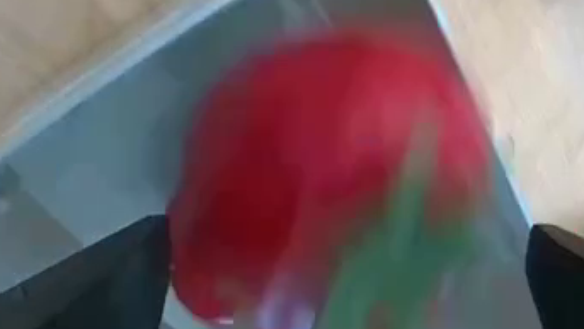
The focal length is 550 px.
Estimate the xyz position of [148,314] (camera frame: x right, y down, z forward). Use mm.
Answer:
(-24, 25, 95)

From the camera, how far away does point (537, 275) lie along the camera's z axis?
0.10 meters

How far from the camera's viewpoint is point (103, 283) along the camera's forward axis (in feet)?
0.25

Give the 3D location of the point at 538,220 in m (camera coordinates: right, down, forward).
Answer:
(0.125, 0.028, 0.277)

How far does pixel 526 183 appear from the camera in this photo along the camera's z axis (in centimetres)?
26.4

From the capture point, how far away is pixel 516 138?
0.822 ft

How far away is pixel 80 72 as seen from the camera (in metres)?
0.18

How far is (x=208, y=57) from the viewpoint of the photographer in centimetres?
18.9

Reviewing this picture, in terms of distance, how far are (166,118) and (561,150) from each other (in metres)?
0.19

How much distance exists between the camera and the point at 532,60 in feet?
0.77

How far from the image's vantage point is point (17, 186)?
0.631 feet

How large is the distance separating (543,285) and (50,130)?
159 mm

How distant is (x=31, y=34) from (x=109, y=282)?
0.419 feet

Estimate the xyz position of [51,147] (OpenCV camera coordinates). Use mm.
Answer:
(-82, -6, 191)

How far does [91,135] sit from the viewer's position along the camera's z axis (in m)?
0.19
